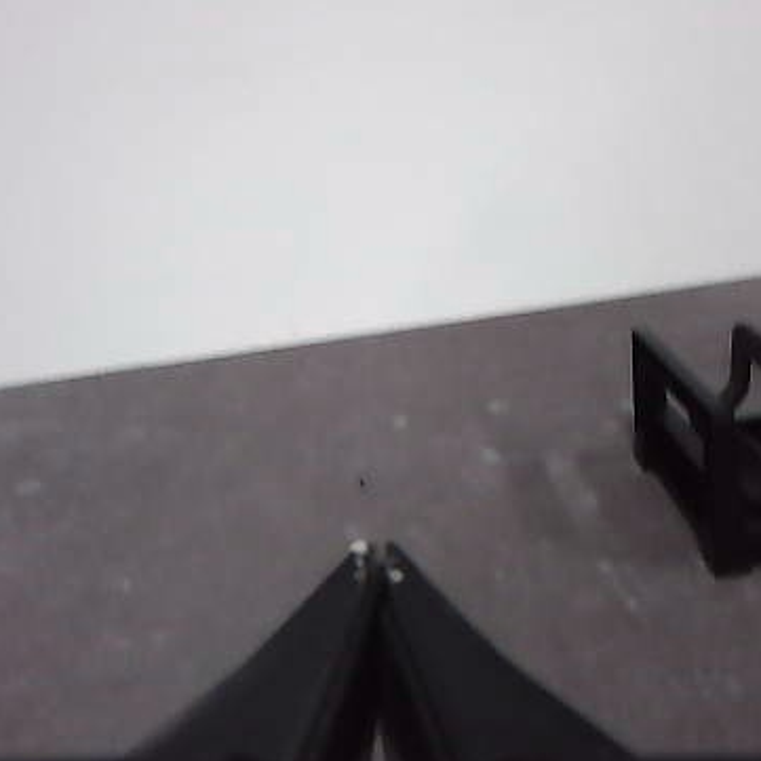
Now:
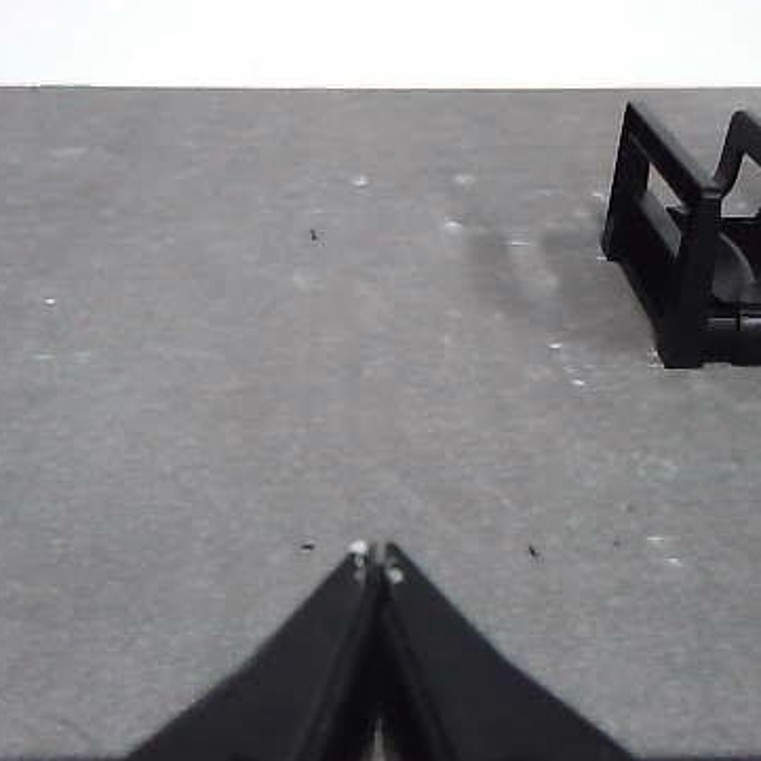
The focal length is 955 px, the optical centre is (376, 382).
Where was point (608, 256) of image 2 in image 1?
[642, 467]
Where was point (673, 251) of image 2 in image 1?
[699, 466]
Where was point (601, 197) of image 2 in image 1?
[628, 408]
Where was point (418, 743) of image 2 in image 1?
on the gripper
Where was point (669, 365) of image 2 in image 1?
[718, 575]
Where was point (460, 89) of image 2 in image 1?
[483, 318]
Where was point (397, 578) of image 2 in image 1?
on the gripper
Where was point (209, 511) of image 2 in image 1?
out of view
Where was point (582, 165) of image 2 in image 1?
[607, 378]
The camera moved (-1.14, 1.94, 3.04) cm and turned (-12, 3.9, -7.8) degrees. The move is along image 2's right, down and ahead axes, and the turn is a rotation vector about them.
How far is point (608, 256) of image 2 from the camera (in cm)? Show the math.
Match in image 1: (642, 467)
Lens distortion: small
Corrected for the turn = (642, 467) rotated by (12, -3.9, 7.8) degrees = (573, 298)
Disparity in y = 298 - 256 = 42 px
Pixels from centre = 298 - 382 = -84 px
Depth = (focal length · move down - pixels from centre · move ahead) / disparity = (955 · 1.94 - (-84) · 3.04) / 42 = (1852.7 - (-255.36)) / 42 = 2108.06 / 42 = 50.2 cm
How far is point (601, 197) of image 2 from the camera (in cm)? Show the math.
Match in image 1: (628, 408)
Lens distortion: small
Corrected for the turn = (628, 408) rotated by (12, -3.9, 7.8) degrees = (570, 238)
Disparity in y = 238 - 197 = 41 px
Pixels from centre = 238 - 382 = -144 px
Depth = (focal length · move down - pixels from centre · move ahead) / disparity = (955 · 1.94 - (-144) · 3.04) / 41 = (1852.7 - (-437.76)) / 41 = 2290.46 / 41 = 55.9 cm
